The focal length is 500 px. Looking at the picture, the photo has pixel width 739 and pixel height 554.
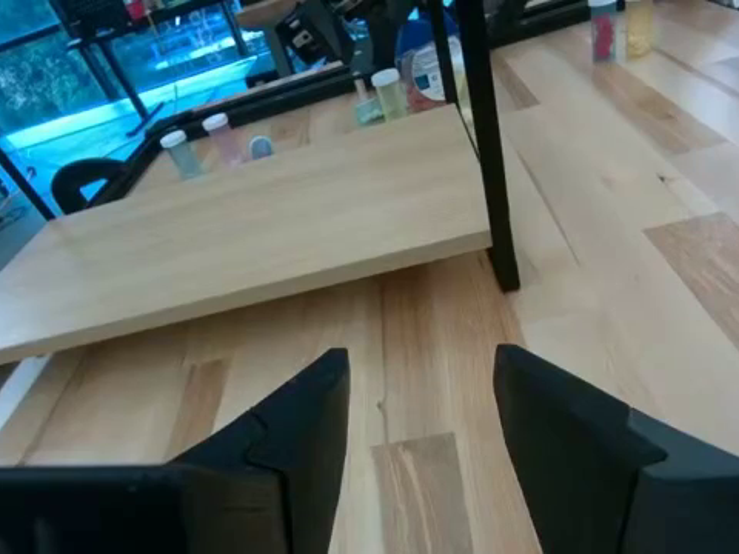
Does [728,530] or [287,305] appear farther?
[287,305]

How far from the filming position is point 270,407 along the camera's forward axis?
75mm

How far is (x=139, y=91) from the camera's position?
4.06m

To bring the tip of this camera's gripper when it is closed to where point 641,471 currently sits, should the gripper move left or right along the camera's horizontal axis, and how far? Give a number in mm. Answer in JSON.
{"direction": "right", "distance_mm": 20}

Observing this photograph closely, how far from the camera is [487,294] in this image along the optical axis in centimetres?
29.4

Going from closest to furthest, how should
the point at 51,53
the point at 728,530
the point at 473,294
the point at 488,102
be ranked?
the point at 728,530 → the point at 488,102 → the point at 473,294 → the point at 51,53

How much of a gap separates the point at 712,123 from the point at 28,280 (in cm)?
53.7

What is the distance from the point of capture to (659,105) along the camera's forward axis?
1.352ft

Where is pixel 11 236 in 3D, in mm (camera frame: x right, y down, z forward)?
(-2304, -262, 3203)

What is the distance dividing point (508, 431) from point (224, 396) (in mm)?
230

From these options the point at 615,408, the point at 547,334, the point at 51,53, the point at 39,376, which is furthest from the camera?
the point at 51,53

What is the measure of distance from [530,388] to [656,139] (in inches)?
14.44

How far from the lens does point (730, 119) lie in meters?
0.36

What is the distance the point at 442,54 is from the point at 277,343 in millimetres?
261

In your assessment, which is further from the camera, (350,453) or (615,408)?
(350,453)

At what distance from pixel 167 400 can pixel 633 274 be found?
28.2cm

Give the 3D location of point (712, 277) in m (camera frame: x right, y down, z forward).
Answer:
(0.178, 0.000, 0.255)

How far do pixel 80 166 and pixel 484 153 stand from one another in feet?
1.87

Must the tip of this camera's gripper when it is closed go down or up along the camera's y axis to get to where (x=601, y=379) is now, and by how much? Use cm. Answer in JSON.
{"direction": "down", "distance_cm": 2.7}

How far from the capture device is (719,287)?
250 millimetres

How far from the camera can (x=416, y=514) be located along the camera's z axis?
204 millimetres

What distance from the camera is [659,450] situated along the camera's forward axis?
0.06m

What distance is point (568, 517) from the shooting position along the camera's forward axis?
7.2 cm

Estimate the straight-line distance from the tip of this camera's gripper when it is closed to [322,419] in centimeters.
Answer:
3.7

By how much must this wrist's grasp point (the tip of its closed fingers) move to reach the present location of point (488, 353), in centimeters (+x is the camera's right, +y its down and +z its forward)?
(5.1, 2.0, 15.1)

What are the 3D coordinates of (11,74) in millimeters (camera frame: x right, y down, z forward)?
(-2863, -1619, 3988)

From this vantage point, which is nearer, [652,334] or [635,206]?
[652,334]
